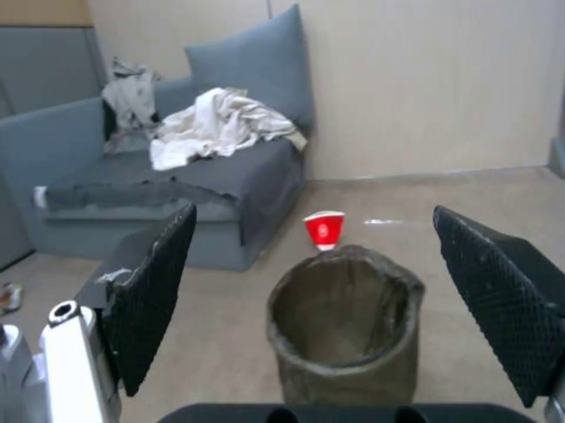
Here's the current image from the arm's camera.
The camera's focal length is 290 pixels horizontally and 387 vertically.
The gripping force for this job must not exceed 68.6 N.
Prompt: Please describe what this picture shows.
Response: The picture shows a room viewed between two dark gripper fingers, with an open grey-brown bin and a red-and-white cup on the floor and a grey-blue sofa holding a cushion and crumpled cloth behind them.

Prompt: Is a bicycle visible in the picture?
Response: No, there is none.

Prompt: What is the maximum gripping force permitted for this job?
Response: 68.6 N

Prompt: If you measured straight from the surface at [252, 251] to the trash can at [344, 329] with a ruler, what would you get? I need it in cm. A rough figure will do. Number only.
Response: 54

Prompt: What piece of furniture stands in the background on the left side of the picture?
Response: It is a grey-blue sofa.

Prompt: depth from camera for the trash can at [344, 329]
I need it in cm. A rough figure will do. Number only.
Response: 61

